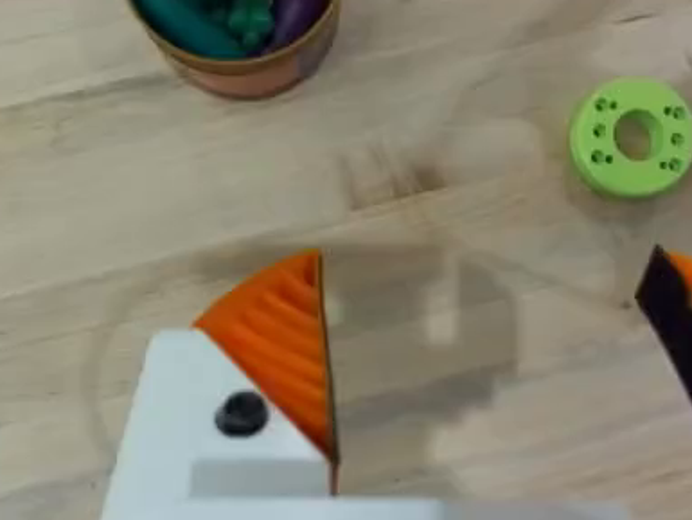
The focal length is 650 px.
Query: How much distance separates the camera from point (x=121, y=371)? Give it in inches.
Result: 17.4 in
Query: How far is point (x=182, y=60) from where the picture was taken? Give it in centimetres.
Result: 40.7 cm
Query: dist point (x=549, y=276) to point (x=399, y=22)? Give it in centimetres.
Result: 21.8 cm
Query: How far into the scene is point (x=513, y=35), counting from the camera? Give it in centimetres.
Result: 50.1 cm
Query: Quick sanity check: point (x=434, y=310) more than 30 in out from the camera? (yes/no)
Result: no
